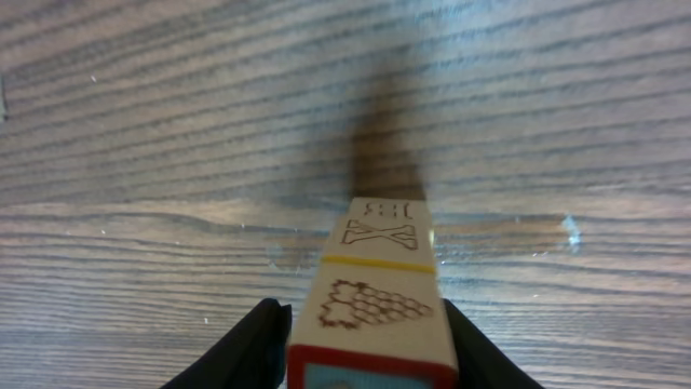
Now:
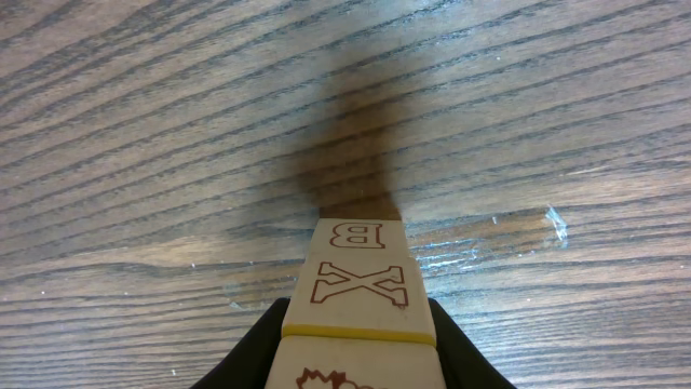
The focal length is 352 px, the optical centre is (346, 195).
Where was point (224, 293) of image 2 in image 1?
[265, 254]
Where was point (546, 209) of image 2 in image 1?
[564, 216]
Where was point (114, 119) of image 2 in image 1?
[198, 86]
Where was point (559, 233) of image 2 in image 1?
[572, 240]
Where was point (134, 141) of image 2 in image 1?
[212, 107]
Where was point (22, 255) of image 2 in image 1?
[91, 196]
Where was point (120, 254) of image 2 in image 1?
[179, 207]
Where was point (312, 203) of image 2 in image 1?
[358, 184]
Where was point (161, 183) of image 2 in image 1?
[228, 148]
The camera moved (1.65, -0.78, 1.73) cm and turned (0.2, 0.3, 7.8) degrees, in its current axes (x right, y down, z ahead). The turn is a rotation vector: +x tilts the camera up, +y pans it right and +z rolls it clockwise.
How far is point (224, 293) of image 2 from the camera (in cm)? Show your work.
Same point in image 1: (265, 254)
Lens distortion: small
Without the rotation = (265, 254) rotated by (-0.2, -0.3, -7.8) degrees = (272, 266)
Shift in x = 272 − 224 = 48 px
Pixels from centre = 272 − 346 = -74 px
Depth = (focal length × move right − pixels from centre × move ahead) / shift = (352 × 1.65 − (-74) × 1.73) / 48 = (580.8 − (-128.02)) / 48 = 708.82 / 48 = 14.8 cm
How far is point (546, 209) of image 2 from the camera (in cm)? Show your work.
Same point in image 1: (564, 216)
Lens distortion: small
Without the rotation = (564, 216) rotated by (-0.2, -0.3, -7.8) degrees = (562, 188)
Shift in y = 188 − 209 = -21 px
Pixels from centre = 188 − 195 = -7 px
Depth = (focal length × move down − pixels from centre × move ahead) / shift = (352 × (-0.78) − (-7) × 1.73) / (-21) = (-274.56 − (-12.11)) / (-21) = -262.45 / (-21) = 12.5 cm
